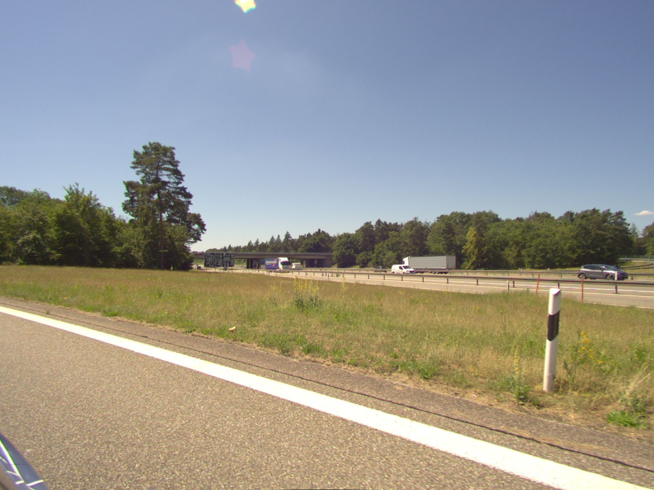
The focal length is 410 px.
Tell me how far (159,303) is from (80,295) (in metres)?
3.66

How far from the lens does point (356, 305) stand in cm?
1058

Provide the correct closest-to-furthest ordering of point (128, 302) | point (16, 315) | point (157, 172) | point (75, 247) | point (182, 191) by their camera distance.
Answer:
point (16, 315), point (128, 302), point (75, 247), point (157, 172), point (182, 191)

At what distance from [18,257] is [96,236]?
10514 millimetres

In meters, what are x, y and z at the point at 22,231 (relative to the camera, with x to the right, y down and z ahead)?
(-36.45, -1.53, 48.78)

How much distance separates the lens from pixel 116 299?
10.9 meters

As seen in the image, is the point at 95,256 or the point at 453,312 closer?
the point at 453,312

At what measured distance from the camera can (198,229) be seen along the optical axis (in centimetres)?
7095

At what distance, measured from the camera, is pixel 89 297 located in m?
11.7

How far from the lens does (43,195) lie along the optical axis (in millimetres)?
55000

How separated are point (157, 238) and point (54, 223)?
12.5 meters

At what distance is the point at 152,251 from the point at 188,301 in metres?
50.4

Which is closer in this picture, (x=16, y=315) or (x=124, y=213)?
(x=16, y=315)

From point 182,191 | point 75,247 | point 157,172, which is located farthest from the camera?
point 182,191

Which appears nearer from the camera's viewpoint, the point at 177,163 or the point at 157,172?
the point at 157,172

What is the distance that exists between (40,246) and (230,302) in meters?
49.5

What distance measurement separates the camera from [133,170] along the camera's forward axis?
54841 millimetres

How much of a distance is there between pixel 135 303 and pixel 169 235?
51.6m

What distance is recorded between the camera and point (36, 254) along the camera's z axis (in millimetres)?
48202

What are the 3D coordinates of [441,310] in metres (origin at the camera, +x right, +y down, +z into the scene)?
(3.11, 1.73, 11.11)

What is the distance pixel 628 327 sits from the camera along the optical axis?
867 cm

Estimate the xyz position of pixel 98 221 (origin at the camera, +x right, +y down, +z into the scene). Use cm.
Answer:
(-3001, -295, 5343)

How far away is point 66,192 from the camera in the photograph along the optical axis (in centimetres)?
5196
